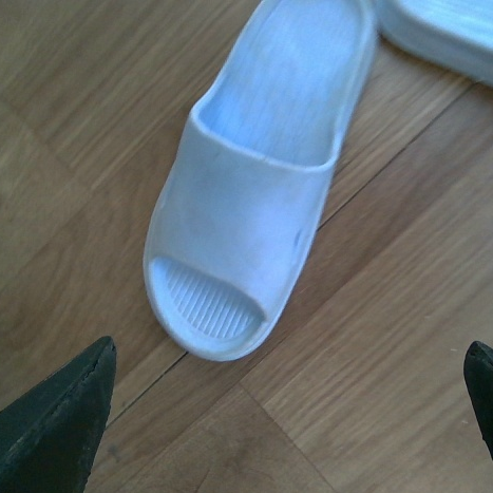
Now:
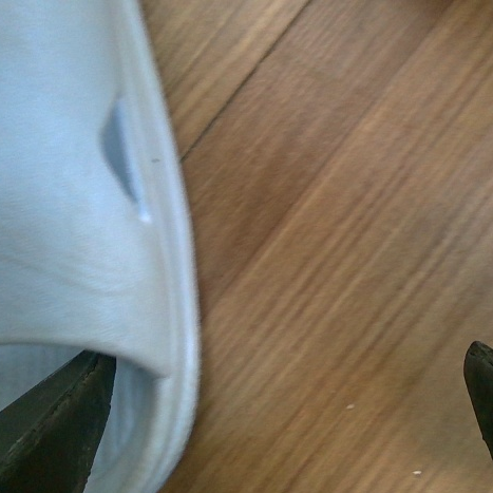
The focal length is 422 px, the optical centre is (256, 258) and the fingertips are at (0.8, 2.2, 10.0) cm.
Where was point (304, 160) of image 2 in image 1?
[423, 198]
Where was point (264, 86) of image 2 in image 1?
[408, 157]
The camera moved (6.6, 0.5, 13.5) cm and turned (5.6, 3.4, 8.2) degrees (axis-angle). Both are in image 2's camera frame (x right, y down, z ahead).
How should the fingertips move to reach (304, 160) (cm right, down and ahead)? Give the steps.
In image 1: (423, 198)
Lens distortion: small
Without the rotation = (423, 198) rotated by (-5.6, -3.4, -8.2) degrees = (386, 220)
Parallax in x = 386 - 304 = 82 px
Pixels from centre = 386 - 256 = 130 px
Depth = (focal length * move right - pixels from centre * move ahead) / parallax = (422 * 6.6 - 130 * 13.5) / 82 = (2785.2 - 1755) / 82 = 1030.2 / 82 = 12.6 cm
Right of the camera = (x - centre x) * depth / focal length = (304 - 256) * 12.6 / 422 = 1.4 cm
Down from the camera = (y - centre y) * depth / focal length = (160 - 258) * 12.6 / 422 = -2.9 cm
From the fingertips = (right, down, depth) - fingertips = (1.4, -2.9, 12.6) - (0.8, 2.2, 10.0) = (0.6, -5.1, 2.6) cm
Between the fingers? no
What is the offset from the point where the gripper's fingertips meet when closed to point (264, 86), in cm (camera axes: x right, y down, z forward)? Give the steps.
In image 1: (408, 157)
Lens distortion: small
Without the rotation = (408, 157) rotated by (-5.6, -3.4, -8.2) degrees = (365, 183)
Parallax in x = 365 - 264 = 101 px
Pixels from centre = 365 - 256 = 109 px
Depth = (focal length * move right - pixels from centre * move ahead) / parallax = (422 * 6.6 - 109 * 13.5) / 101 = (2785.2 - 1471.5) / 101 = 1313.7 / 101 = 13.0 cm
Right of the camera = (x - centre x) * depth / focal length = (264 - 256) * 13.0 / 422 = 0.2 cm
Down from the camera = (y - centre y) * depth / focal length = (86 - 258) * 13.0 / 422 = -5.3 cm
From the fingertips = (right, down, depth) - fingertips = (0.2, -5.3, 13.0) - (0.8, 2.2, 10.0) = (-0.6, -7.5, 3.0) cm
Between the fingers? no
